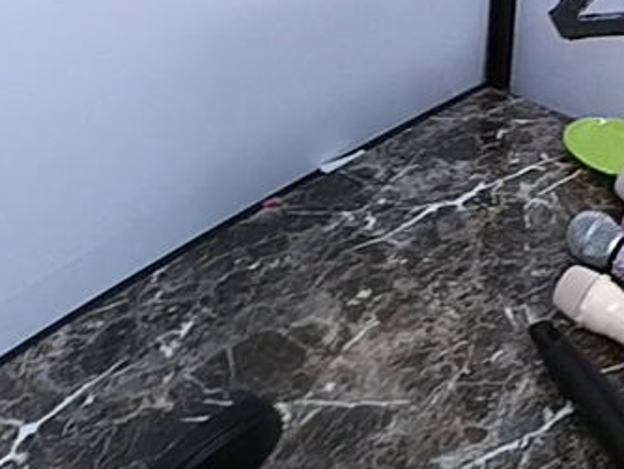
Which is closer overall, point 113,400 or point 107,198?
point 113,400

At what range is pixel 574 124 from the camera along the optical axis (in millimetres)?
760

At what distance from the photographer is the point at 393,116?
0.83 m

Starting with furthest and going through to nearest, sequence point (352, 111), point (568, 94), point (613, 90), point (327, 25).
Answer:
point (568, 94)
point (613, 90)
point (352, 111)
point (327, 25)

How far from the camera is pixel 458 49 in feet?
2.87

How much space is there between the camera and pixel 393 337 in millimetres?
518

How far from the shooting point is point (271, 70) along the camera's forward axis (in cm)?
65.8

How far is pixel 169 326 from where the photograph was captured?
1.795 ft

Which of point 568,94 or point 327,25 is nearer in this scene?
point 327,25

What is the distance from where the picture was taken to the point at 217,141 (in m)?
0.65

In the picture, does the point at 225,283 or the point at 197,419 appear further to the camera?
the point at 225,283

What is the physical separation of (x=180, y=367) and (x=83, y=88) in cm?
25.1

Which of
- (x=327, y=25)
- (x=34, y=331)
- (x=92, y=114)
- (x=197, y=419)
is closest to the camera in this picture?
(x=197, y=419)

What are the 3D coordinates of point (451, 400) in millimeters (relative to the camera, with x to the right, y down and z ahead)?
(105, 123, 461)

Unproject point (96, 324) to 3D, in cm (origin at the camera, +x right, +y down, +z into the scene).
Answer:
(-19.5, 7.9, 55.4)

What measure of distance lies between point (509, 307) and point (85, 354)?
0.37 metres

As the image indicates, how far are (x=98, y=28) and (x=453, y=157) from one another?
0.42 metres

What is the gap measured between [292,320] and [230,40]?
0.28m

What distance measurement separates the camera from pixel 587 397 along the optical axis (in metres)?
0.42

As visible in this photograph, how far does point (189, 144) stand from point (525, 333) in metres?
0.36

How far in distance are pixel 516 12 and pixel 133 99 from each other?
60.5 centimetres

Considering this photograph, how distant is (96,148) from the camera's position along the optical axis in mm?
550

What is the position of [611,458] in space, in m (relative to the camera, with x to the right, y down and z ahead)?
(0.215, 0.155, 0.403)
